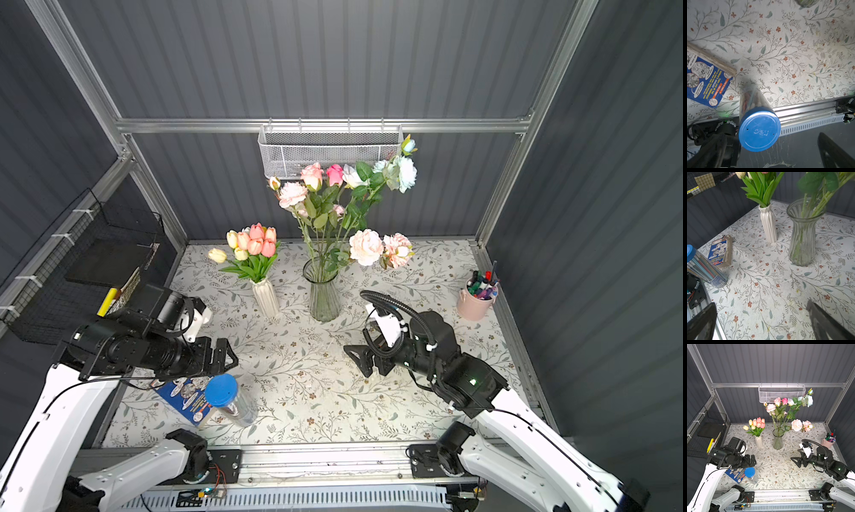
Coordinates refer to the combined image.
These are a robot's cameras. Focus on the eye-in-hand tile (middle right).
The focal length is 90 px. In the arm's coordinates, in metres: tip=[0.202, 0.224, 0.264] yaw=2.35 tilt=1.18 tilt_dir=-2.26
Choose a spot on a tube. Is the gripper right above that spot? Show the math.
Tube: at (701, 268)
Going straight down, the gripper lands at: (783, 329)
Error right in the image ~ -0.233 m
Error up in the image ~ 0.141 m
Image right, in the arm's axes = (cos(yaw), sin(yaw)) = (cos(2.35), sin(2.35)) = (-0.703, 0.711)
Image up, in the arm's axes = (-sin(yaw), cos(yaw)) = (-0.711, -0.703)
Move = error right * image right + error up * image up = -0.233 * (-0.703, 0.711) + 0.141 * (-0.711, -0.703) = (0.064, -0.265) m
Target = tip + move = (0.202, 0.224) + (0.064, -0.265) = (0.266, -0.041) m
Length of the move = sqrt(0.064**2 + (-0.265)**2) = 0.273 m
Lined up (within 0.02 m)? 0.273 >= 0.02, so no
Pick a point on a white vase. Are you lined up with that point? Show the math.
White vase: at (768, 227)
Going straight down, the gripper lands at: (783, 329)
Error right in the image ~ -0.016 m
Error up in the image ~ 0.339 m
Image right, in the arm's axes = (cos(yaw), sin(yaw)) = (cos(2.35), sin(2.35)) = (-0.703, 0.711)
Image up, in the arm's axes = (-sin(yaw), cos(yaw)) = (-0.711, -0.703)
Move = error right * image right + error up * image up = -0.016 * (-0.703, 0.711) + 0.339 * (-0.711, -0.703) = (-0.230, -0.250) m
Target = tip + move = (0.202, 0.224) + (-0.230, -0.250) = (-0.028, -0.026) m
Length of the move = sqrt((-0.230)**2 + (-0.250)**2) = 0.340 m
Lined up (within 0.02 m)? 0.340 >= 0.02, so no
